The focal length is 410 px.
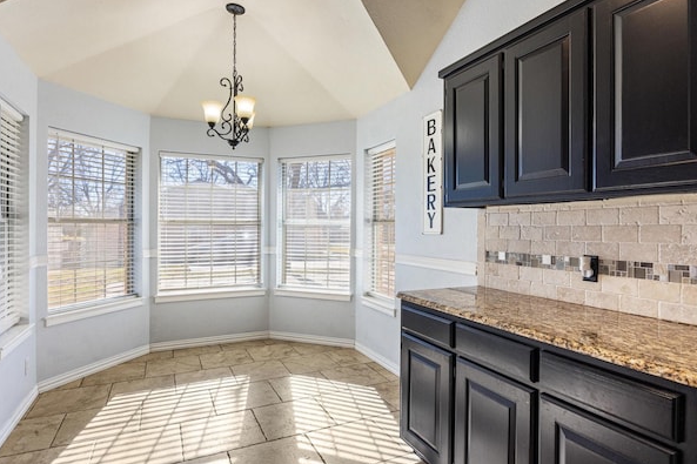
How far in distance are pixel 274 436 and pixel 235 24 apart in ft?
10.6

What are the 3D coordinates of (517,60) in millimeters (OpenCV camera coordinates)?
(841, -853, 2025)

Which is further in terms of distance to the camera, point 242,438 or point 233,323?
point 233,323

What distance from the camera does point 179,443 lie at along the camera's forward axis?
2684 millimetres

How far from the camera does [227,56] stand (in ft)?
12.7

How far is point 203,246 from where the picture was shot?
4.87 meters

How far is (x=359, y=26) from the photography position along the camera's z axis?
10.3ft

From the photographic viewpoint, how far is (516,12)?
2.54 m

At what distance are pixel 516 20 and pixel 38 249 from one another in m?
4.04

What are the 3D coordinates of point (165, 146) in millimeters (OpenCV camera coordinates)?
(-2065, -967, 4599)

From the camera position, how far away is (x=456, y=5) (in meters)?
3.00

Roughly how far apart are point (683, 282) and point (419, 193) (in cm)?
207

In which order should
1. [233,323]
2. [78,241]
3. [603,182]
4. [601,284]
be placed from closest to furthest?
[603,182] → [601,284] → [78,241] → [233,323]

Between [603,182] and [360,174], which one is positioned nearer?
[603,182]

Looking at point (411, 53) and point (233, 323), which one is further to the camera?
point (233, 323)

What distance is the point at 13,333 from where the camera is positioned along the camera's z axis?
9.84ft

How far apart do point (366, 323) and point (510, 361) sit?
2.84 meters

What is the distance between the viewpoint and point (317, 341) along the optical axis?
4.88 metres

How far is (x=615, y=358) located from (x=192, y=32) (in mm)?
3729

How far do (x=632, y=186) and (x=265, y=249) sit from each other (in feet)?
13.7

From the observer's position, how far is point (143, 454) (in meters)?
2.57

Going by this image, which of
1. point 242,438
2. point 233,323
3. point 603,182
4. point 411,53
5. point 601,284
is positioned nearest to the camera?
point 603,182

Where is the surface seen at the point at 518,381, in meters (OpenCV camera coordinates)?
(0.70, 0.61, 1.69)
